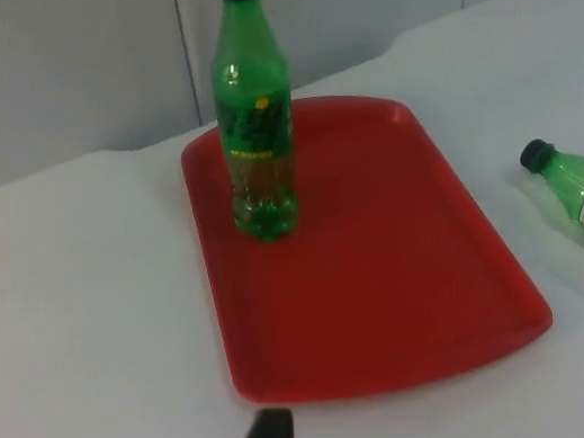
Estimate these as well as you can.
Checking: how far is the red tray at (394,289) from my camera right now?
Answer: 589 millimetres
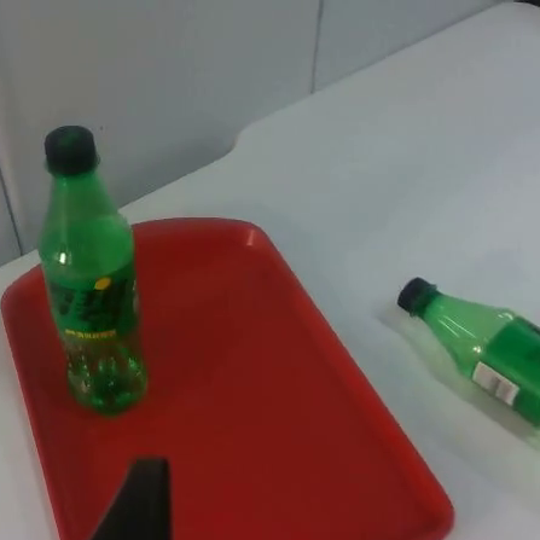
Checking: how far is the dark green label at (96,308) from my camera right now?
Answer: 485 millimetres
